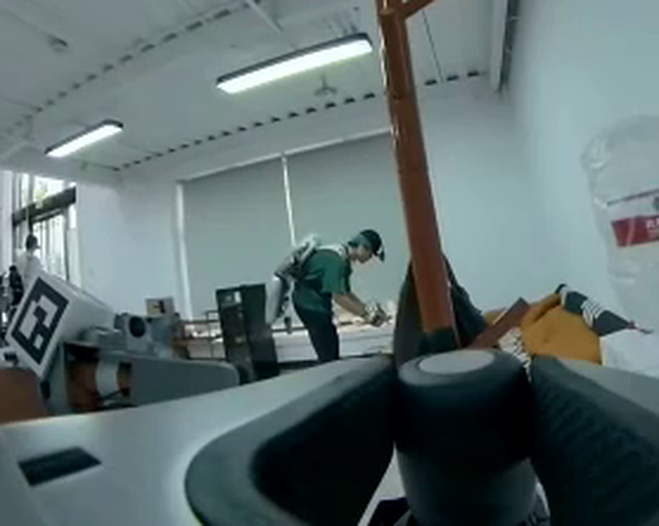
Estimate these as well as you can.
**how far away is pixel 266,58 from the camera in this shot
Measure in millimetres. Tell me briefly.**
The camera sees pixel 266,58 at a depth of 2871mm.

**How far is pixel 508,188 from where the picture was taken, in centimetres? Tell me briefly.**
From the viewpoint of this photo, pixel 508,188 is 325.6cm away.

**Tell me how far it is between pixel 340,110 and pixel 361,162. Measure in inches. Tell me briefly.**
The real-world distance between pixel 340,110 and pixel 361,162 is approximately 26.6in.

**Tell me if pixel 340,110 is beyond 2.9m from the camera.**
yes

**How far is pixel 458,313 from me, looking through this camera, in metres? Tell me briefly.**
From the lens, pixel 458,313 is about 0.367m away.

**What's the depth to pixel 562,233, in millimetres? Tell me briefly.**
From the lens, pixel 562,233 is about 2225mm away.

